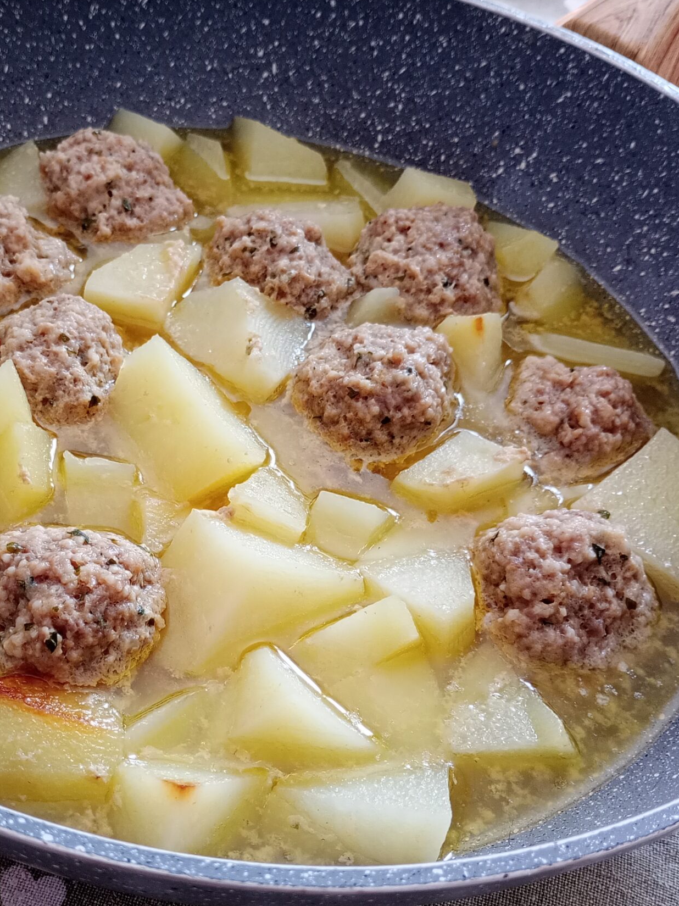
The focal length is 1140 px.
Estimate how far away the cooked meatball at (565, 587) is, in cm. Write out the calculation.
Endpoints: (479, 587), (654, 589)
Real size ≈ 4.1 cm
Apparent size = sqrt((654 - 479)^2 + (589 - 587)^2) = 175 px
Distance = focal length * real size / apparent size = 1140 * 4.1 / 175 = 26.7 cm
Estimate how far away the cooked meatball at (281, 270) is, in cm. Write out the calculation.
Endpoints: (214, 231), (354, 289)
Real size ≈ 4.4 cm
Apparent size = sqrt((354 - 214)^2 + (289 - 231)^2) = 152 px
Distance = focal length * real size / apparent size = 1140 * 4.4 / 152 = 33.0 cm
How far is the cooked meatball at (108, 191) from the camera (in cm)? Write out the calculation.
Endpoints: (47, 204), (193, 204)
Real size ≈ 4.5 cm
Apparent size = 193 - 47 = 146 px
Distance = focal length * real size / apparent size = 1140 * 4.5 / 146 = 35.1 cm
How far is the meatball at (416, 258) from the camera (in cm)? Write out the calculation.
Endpoints: (350, 265), (497, 266)
Real size ≈ 4.4 cm
Apparent size = sqrt((497 - 350)^2 + (266 - 265)^2) = 147 px
Distance = focal length * real size / apparent size = 1140 * 4.4 / 147 = 34.1 cm
